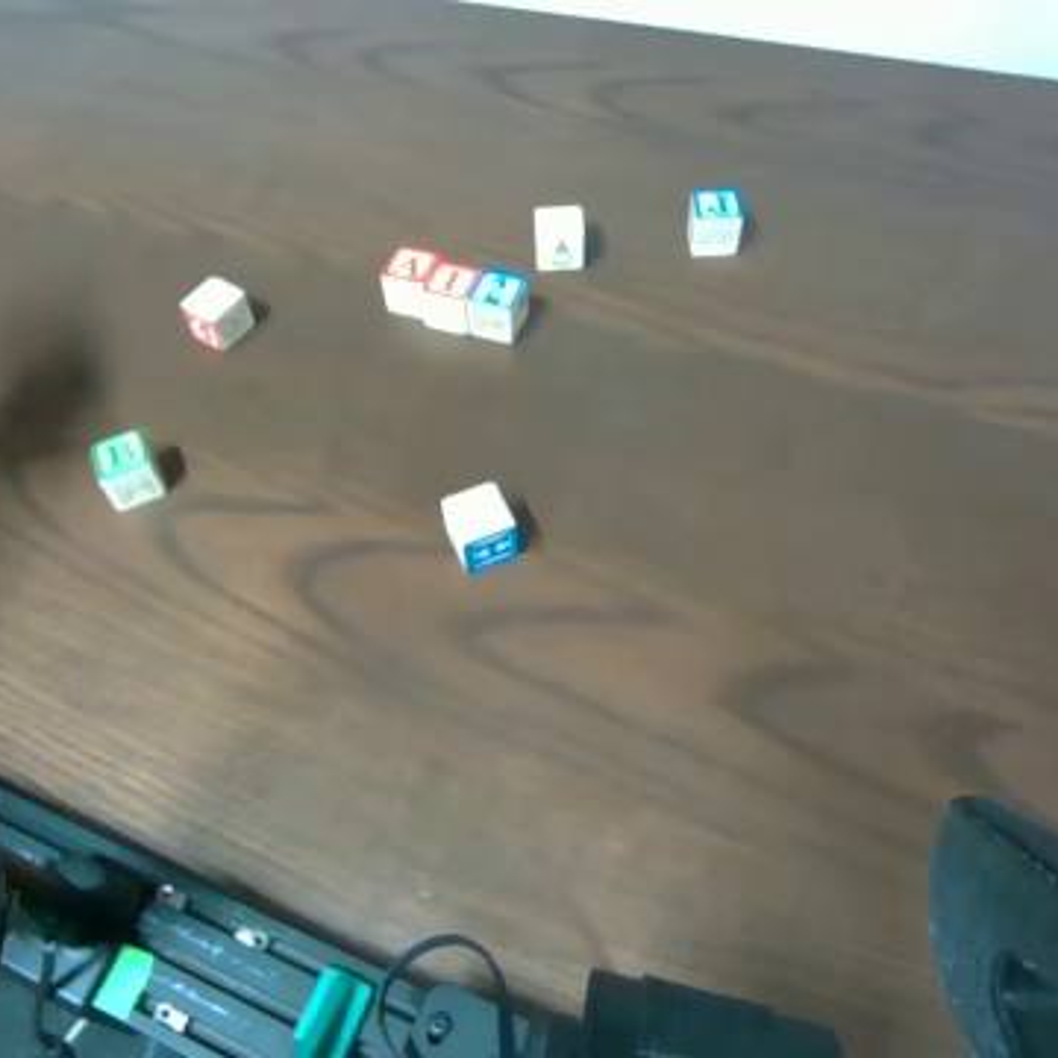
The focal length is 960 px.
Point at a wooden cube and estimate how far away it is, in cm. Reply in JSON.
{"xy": [501, 295], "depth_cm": 58.1}
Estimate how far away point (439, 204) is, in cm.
68.3
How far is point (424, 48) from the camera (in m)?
0.80
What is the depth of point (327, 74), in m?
0.79
